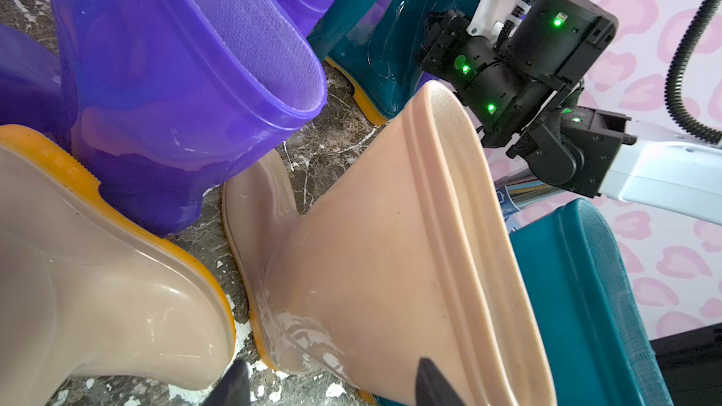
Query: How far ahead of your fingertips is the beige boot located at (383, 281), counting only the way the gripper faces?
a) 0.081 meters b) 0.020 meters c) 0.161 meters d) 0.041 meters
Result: a
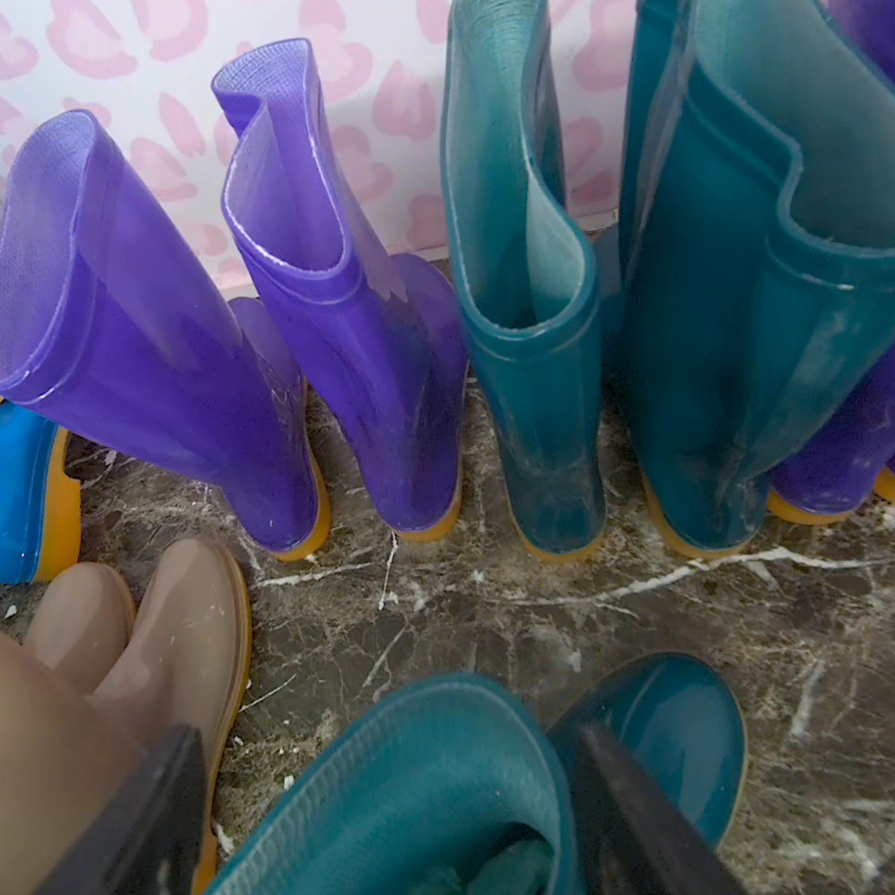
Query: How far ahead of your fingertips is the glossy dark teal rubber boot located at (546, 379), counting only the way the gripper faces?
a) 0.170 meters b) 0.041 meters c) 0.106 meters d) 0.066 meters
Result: c
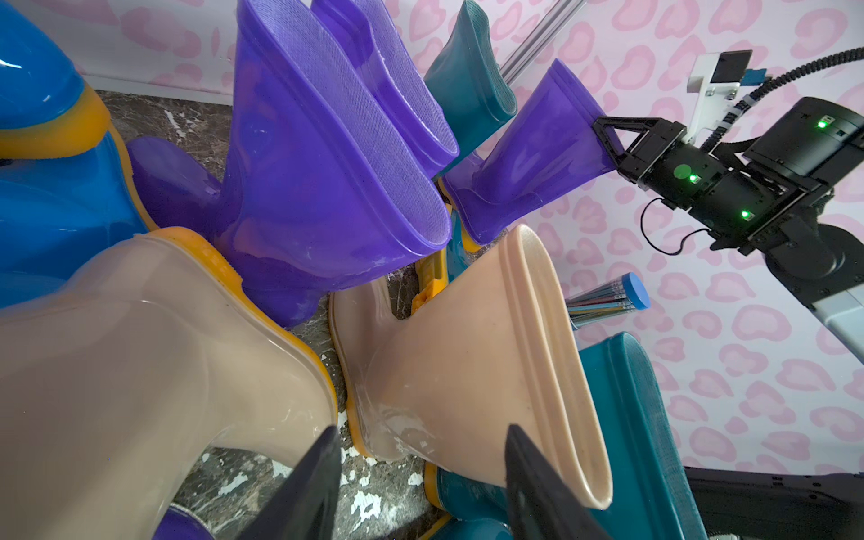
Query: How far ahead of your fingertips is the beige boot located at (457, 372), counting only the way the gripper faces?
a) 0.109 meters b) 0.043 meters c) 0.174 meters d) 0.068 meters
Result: a
